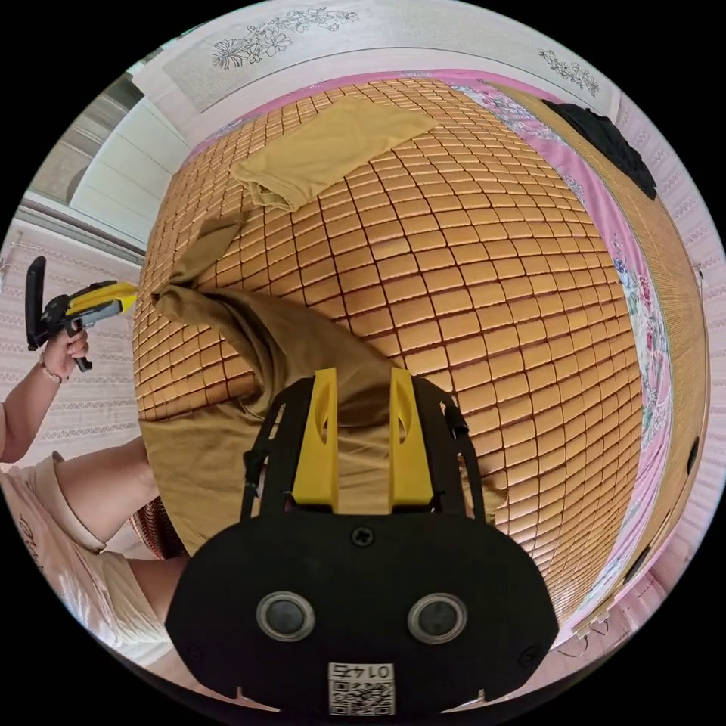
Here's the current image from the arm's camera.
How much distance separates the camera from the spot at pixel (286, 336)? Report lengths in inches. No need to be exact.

Estimated at 8 in.

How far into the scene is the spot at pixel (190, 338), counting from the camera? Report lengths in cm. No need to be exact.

23 cm from the camera.

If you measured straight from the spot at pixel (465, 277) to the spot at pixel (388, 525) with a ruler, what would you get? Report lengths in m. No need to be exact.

Straight line: 0.20 m.

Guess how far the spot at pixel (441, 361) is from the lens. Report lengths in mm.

Estimated at 181 mm.

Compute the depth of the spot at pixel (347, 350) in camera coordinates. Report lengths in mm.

Its depth is about 193 mm.

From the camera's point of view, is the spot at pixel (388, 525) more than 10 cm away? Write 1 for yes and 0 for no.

0

